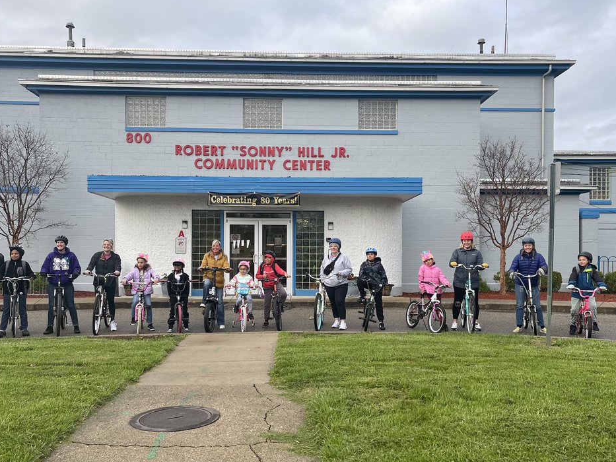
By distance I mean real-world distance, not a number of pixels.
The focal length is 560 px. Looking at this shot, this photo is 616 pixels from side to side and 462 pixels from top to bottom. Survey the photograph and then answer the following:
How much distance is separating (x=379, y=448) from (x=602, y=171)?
31.6m

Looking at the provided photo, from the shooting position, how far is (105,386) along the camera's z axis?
20.7 ft

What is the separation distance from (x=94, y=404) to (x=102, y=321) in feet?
21.8

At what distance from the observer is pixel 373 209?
1825 cm

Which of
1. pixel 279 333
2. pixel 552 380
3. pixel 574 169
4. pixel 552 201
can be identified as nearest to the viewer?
pixel 552 380

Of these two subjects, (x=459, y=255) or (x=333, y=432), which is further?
(x=459, y=255)

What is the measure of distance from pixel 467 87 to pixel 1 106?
2005 centimetres

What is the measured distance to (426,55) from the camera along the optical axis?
87.2 ft

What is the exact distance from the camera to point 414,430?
15.0ft

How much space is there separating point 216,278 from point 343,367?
4.98 m

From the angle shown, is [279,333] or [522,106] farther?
[522,106]

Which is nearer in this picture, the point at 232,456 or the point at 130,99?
the point at 232,456

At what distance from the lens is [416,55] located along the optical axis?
87.2ft

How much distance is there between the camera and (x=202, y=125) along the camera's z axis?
1989cm

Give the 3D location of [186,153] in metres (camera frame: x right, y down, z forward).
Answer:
(-4.27, -2.72, 19.75)

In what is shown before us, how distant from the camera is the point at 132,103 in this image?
19991 millimetres

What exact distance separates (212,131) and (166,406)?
600 inches

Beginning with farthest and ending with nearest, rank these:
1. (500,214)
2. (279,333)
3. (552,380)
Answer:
(500,214) → (279,333) → (552,380)

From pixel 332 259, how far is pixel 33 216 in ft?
42.9

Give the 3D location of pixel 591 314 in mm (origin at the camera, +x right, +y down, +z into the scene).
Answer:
(5402, 1597, 10683)

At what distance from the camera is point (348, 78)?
1008 inches

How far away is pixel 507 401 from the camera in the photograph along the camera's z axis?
215 inches

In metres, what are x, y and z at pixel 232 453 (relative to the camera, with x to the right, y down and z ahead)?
(-0.60, 1.76, 4.38)
